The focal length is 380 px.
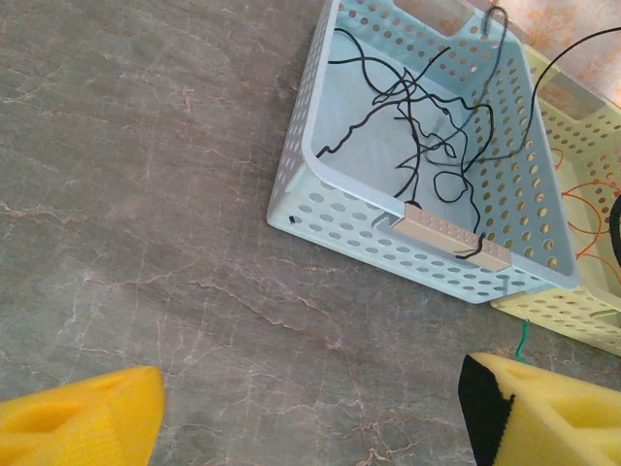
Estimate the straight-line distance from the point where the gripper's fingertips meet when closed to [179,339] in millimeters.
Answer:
136

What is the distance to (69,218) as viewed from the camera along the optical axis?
21.0 centimetres

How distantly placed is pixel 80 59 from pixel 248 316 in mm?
206

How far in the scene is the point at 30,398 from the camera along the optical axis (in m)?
0.074

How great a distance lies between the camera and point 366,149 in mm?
340

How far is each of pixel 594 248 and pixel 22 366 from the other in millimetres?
540

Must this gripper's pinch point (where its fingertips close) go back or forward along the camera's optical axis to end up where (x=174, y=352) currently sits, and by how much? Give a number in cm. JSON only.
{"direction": "forward", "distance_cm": 11.1}

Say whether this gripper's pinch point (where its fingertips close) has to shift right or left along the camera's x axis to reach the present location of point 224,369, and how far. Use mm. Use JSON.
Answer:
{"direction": "left", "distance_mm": 46}

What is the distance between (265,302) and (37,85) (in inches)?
7.68

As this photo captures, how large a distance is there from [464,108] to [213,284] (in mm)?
358

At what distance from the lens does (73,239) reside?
0.677 feet

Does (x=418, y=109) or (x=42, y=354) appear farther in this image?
(x=418, y=109)

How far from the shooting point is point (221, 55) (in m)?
0.316

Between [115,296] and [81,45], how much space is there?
0.595ft

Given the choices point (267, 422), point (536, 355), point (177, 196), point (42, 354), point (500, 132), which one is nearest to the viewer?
point (42, 354)

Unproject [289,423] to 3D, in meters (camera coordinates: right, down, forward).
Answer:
(-0.009, 0.107, 0.215)

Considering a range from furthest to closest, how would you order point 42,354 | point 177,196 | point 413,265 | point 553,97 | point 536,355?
point 553,97 > point 536,355 > point 413,265 > point 177,196 > point 42,354

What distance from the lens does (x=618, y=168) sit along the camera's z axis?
46.3 centimetres

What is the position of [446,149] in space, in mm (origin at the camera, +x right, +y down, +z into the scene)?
(144, -86, 389)

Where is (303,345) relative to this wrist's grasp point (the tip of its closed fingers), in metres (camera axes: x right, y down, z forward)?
(-0.003, 0.035, 0.145)

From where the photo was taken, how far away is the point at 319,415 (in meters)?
0.224

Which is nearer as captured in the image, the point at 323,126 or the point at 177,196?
the point at 177,196

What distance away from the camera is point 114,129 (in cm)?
24.4

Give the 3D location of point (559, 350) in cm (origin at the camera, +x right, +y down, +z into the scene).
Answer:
(23.1, 10.7, 34.4)

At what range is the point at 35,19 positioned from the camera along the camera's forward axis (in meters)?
0.253

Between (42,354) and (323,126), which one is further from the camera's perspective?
(323,126)

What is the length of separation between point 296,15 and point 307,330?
1.052 feet
